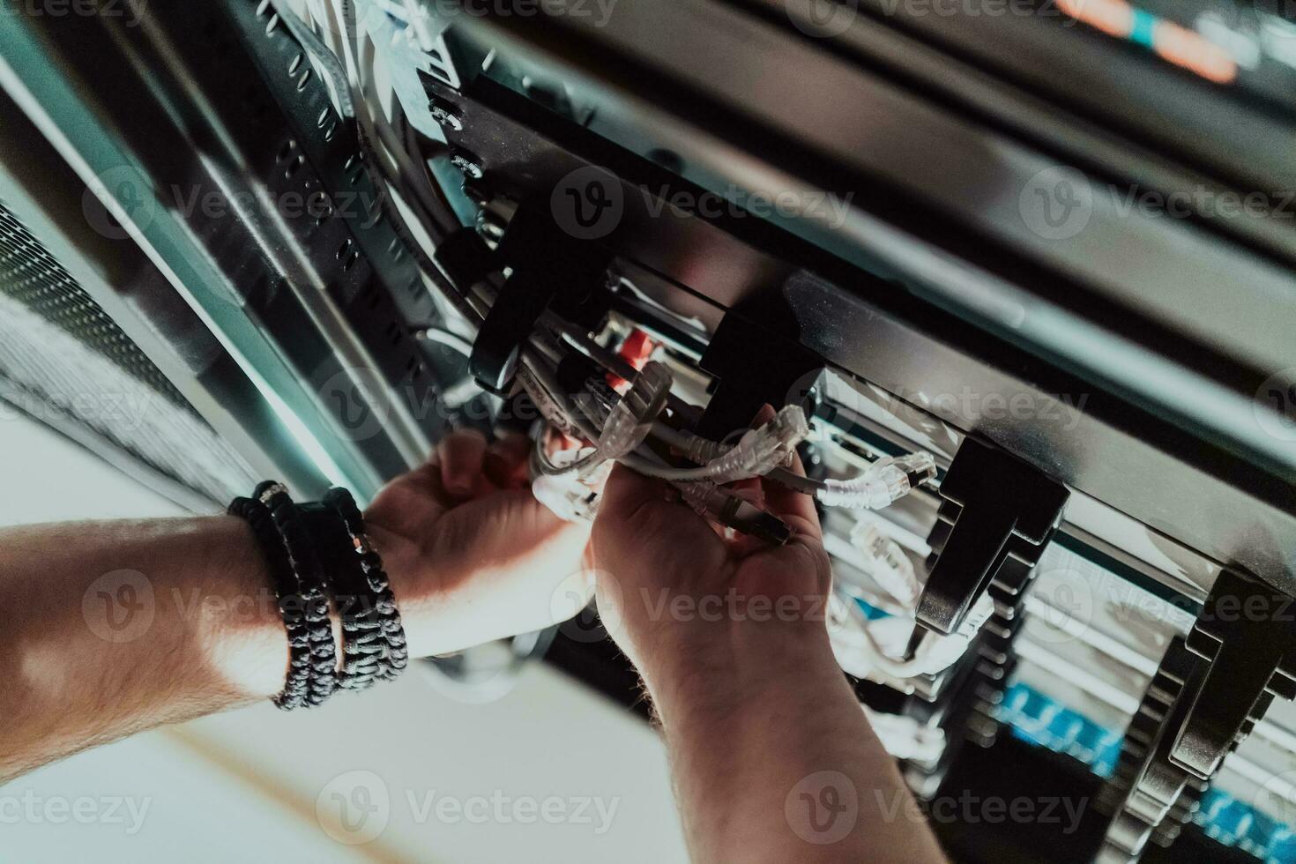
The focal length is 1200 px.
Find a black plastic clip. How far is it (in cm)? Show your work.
Position in the image: (985, 529)
Edges: (934, 629), (1022, 461)
Apparent size = sqrt((1022 - 934)^2 + (629 - 461)^2) = 190 px
Physical size: about 5.6 cm
Distance = focal length * physical size / apparent size = 1200 * 5.6 / 190 = 35.4 cm
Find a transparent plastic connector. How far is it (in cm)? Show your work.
Position in the image: (880, 482)
Edges: (822, 502), (934, 464)
Apparent size = sqrt((934 - 822)^2 + (502 - 464)^2) = 118 px
Physical size: about 3.4 cm
Distance = focal length * physical size / apparent size = 1200 * 3.4 / 118 = 34.6 cm
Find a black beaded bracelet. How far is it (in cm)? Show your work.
Position in the image: (306, 590)
Edges: (280, 483), (330, 696)
Apparent size = sqrt((330 - 280)^2 + (696 - 483)^2) = 219 px
Physical size: about 7.8 cm
Distance = focal length * physical size / apparent size = 1200 * 7.8 / 219 = 42.7 cm
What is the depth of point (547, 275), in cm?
36.9
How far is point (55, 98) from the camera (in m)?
0.321
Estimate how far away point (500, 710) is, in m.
0.568
